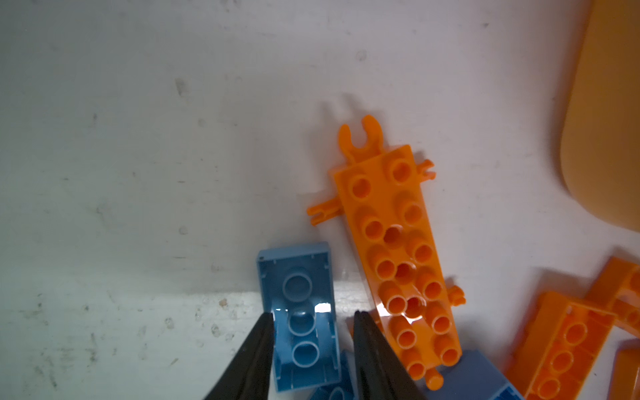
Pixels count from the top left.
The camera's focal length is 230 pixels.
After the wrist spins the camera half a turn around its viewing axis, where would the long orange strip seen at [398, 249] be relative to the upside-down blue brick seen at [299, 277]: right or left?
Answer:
left
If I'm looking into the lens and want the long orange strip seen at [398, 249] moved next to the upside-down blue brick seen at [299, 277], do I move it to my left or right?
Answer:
right
